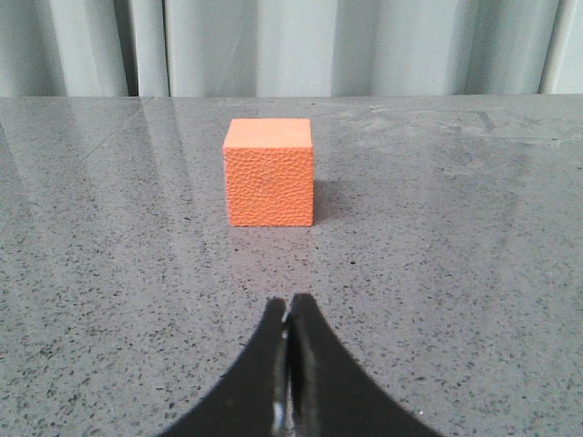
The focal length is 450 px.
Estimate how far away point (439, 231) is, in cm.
30.9
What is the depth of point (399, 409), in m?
0.068
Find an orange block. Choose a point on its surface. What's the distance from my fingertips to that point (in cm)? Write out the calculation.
Where the fingertips would meet: pixel (300, 331), depth ≈ 11.7 cm
Orange block: pixel (269, 171), depth ≈ 29.5 cm
Ahead = object depth - fingertip depth = 29.5 - 11.7 = 17.8 cm
Right of the fingertips ≈ -1.6 cm
Down from the fingertips ≈ -5.6 cm
Total distance = √(ahead² + right² + down²) = √(17.8² + (-1.6)² + (-5.6)²) = 18.7 cm
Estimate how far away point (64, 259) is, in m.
0.281
